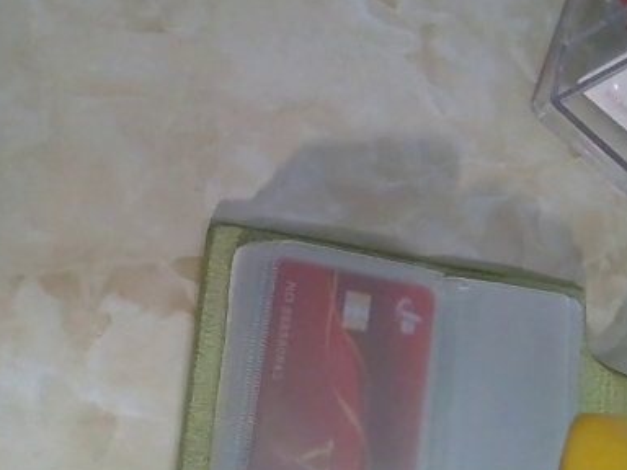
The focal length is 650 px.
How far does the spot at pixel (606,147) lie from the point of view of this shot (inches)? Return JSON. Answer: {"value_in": 10.7}
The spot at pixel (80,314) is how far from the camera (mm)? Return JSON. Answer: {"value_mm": 162}
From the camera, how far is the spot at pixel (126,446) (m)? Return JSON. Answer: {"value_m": 0.167}
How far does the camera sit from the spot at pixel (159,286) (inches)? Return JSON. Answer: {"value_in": 6.8}
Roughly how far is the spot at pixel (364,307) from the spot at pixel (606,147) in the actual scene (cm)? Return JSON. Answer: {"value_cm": 14.0}
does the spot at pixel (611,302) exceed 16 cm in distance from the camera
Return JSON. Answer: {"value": true}
